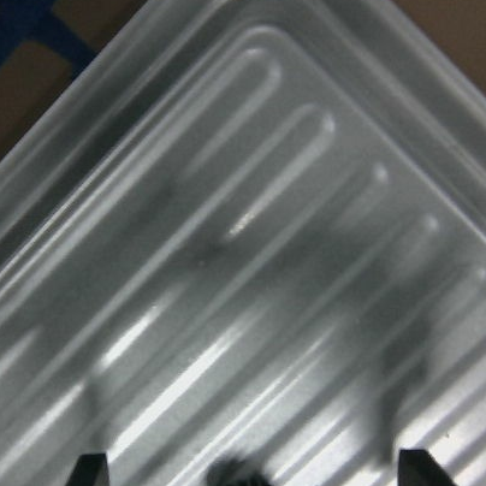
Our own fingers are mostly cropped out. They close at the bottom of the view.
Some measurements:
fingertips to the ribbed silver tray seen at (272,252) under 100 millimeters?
Yes.
